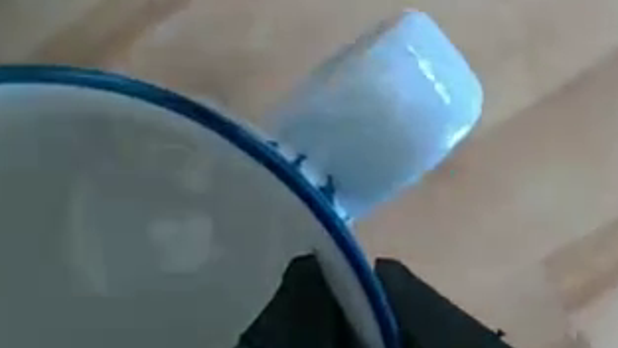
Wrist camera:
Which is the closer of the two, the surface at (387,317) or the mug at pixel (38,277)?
The surface at (387,317).
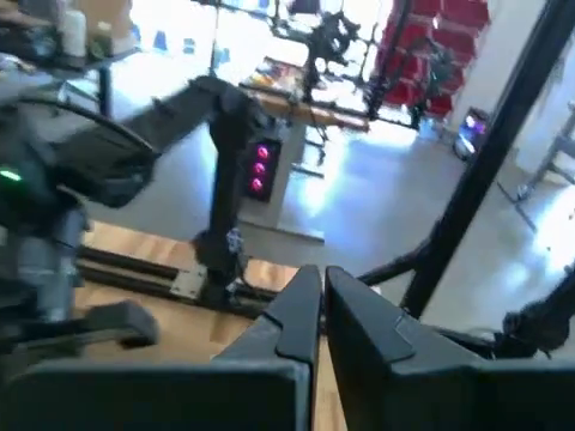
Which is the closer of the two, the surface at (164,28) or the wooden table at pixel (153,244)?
The wooden table at pixel (153,244).
